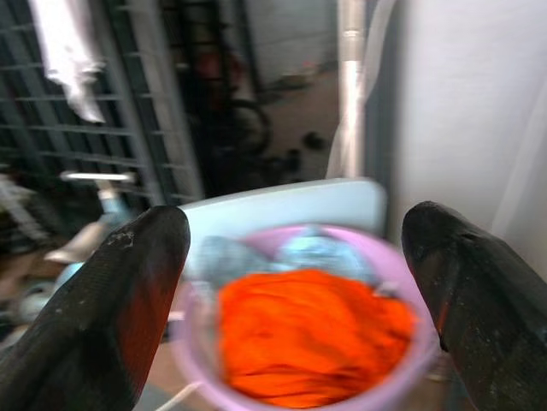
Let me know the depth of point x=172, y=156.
Roughly 1.200 m
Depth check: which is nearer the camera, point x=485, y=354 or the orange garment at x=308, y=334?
Point x=485, y=354
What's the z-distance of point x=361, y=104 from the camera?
Roughly 0.834 m
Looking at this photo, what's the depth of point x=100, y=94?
Roughly 1.122 m
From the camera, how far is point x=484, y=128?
Roughly 0.788 m
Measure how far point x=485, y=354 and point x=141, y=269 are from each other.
Roughly 0.069 m
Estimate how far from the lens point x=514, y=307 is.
Roughly 0.060 m
